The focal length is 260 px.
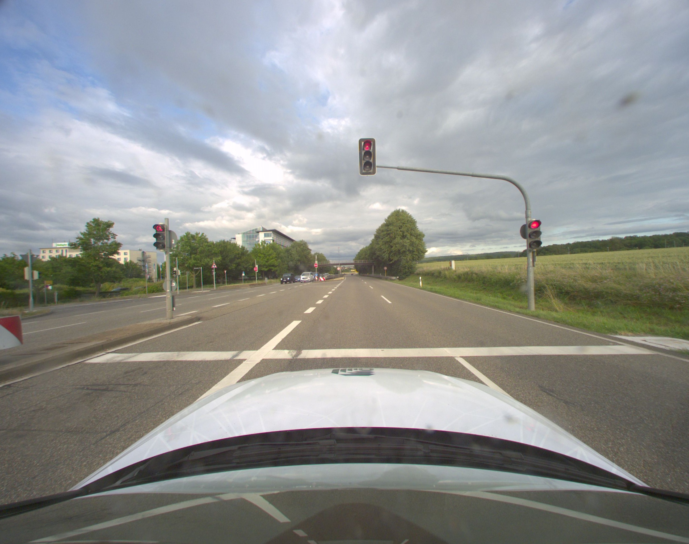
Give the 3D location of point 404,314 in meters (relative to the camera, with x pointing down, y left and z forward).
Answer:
(1.55, -2.01, 9.31)

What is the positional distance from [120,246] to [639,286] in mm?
62417

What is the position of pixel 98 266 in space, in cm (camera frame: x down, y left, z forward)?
(-66, 3914, 4022)

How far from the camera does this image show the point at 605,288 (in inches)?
405

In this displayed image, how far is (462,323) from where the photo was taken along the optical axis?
294 inches

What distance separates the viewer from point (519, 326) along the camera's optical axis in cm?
695

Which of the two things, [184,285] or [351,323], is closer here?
[351,323]

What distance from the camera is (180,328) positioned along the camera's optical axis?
744 centimetres

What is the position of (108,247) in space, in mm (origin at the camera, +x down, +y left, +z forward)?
(-3739, 40165, 43040)

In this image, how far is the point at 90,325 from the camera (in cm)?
920

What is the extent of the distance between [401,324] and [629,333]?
5346mm

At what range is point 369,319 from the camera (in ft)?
27.3

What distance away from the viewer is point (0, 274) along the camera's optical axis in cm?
3953

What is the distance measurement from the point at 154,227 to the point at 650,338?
13.4m

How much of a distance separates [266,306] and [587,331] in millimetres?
11494

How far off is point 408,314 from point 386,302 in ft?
12.5

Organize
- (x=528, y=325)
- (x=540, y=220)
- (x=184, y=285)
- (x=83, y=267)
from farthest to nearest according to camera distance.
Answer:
(x=184, y=285)
(x=83, y=267)
(x=540, y=220)
(x=528, y=325)

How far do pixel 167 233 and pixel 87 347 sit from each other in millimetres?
4235

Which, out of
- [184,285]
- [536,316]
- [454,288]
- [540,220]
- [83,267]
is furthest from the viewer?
[184,285]

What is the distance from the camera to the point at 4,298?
43945 mm

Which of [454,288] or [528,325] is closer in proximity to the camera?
[528,325]

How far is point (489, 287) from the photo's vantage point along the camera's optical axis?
18834mm

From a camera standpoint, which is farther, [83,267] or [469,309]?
[83,267]
